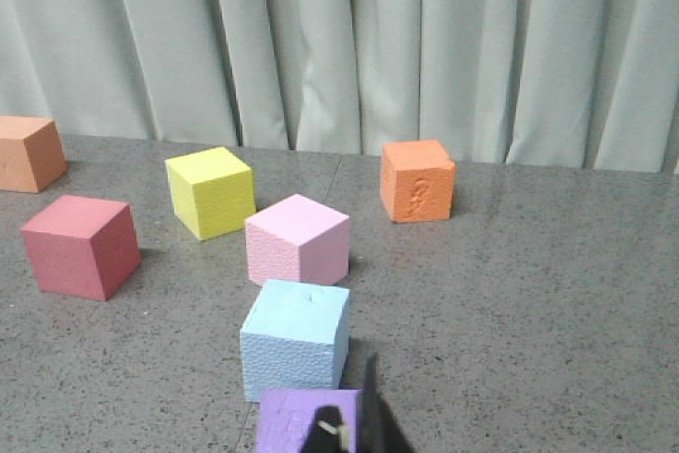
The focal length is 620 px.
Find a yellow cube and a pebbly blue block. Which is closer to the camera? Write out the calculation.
Yellow cube: at (210, 181), depth ≈ 55.8 cm
Pebbly blue block: at (293, 336), depth ≈ 38.3 cm
Compare the depths: 38.3 < 55.8
Answer: pebbly blue block
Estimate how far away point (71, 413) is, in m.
0.41
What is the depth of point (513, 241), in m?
0.59
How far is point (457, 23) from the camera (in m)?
0.66
